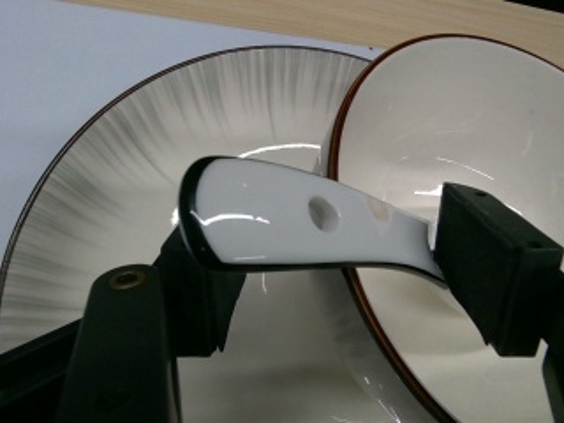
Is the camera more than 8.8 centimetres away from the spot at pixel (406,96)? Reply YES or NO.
YES.

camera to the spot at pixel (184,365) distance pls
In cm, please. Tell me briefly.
The spot at pixel (184,365) sits 11.9 centimetres from the camera.

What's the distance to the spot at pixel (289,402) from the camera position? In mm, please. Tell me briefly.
The camera sees the spot at pixel (289,402) at a depth of 119 millimetres.

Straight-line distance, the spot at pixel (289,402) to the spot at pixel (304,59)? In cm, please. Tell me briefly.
Between the spot at pixel (289,402) and the spot at pixel (304,59), the distance is 12.4 centimetres.

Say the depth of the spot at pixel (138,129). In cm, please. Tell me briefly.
From the lens, the spot at pixel (138,129) is about 12.9 centimetres away.

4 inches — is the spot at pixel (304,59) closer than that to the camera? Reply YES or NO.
NO.

